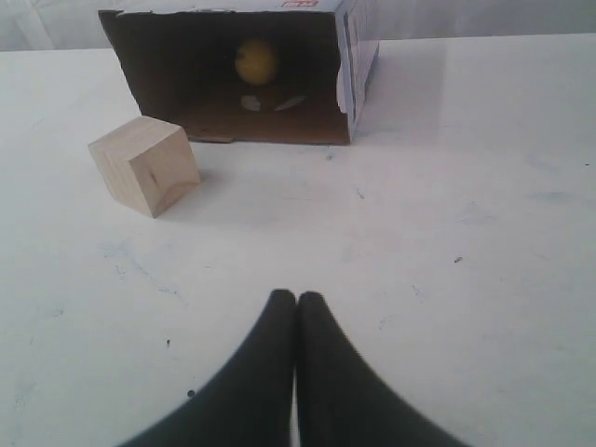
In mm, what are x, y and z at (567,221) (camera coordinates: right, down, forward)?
(200, 13, 342)

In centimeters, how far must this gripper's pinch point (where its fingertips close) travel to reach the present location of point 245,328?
19.6

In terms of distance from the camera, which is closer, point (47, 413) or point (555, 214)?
point (47, 413)

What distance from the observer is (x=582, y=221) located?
0.340m

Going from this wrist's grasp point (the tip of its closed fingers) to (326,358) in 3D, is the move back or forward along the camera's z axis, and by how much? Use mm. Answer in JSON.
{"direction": "back", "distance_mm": 36}

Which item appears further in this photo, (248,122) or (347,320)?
(248,122)

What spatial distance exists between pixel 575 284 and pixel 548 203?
0.270 ft

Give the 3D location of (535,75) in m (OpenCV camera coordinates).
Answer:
(0.272, -0.146, 0.527)

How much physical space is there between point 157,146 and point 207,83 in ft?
0.791

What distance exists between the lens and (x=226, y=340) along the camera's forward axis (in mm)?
301

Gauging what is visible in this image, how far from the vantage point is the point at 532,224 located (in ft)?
1.129

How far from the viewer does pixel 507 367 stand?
0.261m

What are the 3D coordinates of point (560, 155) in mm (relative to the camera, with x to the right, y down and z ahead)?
(230, -43, 405)

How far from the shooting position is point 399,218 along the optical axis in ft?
1.213

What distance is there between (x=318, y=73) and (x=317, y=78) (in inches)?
0.63

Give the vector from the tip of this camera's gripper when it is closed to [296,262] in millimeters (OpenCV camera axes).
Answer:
(0, 12, 227)

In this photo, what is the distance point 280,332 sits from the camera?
0.304ft

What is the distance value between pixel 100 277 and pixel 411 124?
0.330 m

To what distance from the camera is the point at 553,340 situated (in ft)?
0.887

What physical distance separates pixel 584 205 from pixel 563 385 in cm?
16.0

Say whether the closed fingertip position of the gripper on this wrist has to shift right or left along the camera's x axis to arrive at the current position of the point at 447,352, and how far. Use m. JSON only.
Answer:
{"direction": "right", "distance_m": 0.090}

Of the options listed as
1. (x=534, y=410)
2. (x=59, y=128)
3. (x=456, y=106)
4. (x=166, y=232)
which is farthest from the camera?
(x=59, y=128)

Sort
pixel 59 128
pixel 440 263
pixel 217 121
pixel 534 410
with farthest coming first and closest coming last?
pixel 59 128 > pixel 217 121 > pixel 440 263 > pixel 534 410

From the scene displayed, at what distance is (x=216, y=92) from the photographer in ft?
1.969

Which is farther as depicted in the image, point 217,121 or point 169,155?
point 217,121

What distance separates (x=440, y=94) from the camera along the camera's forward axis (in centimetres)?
52.3

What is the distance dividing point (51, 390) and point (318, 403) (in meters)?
0.283
